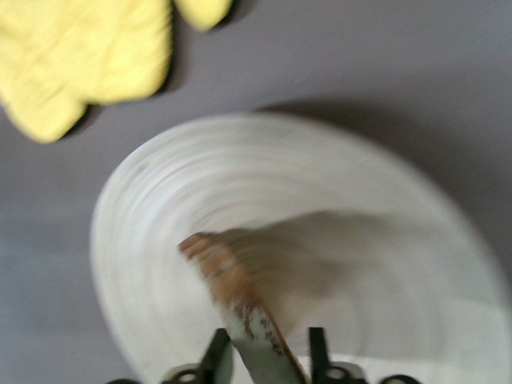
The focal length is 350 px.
Input: how far away is the plate seen at (355, 246) from the camera in this shot
Give it in millimetres.
Output: 236 mm
Input: Does reaching the plate seen at (355, 246) mean moving the hand left or right?
Output: right
Input: wrist cam: the plate seen at (355, 246) above or below the jaws' center line, how far
Give it in millimetres.
Output: up by 32 mm
